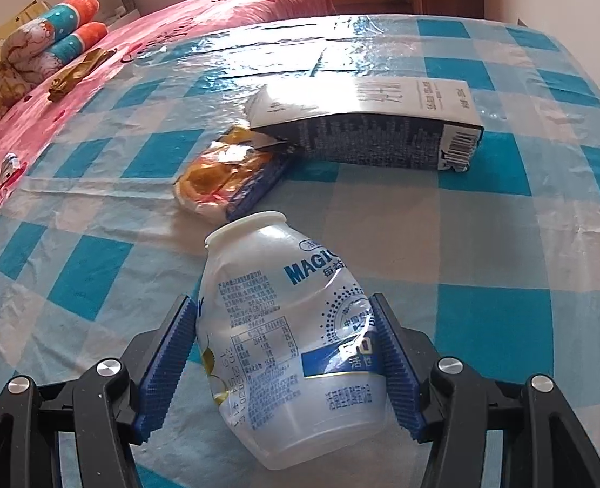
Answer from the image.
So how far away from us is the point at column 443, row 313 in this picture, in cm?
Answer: about 12.9 centimetres
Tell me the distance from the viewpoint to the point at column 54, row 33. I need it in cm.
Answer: about 128.5 centimetres
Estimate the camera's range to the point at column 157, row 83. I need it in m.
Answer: about 0.331 metres
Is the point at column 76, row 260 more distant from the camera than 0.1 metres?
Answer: yes
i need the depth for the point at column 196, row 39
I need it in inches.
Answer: about 15.9 inches
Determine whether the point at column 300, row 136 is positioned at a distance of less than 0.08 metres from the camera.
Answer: no
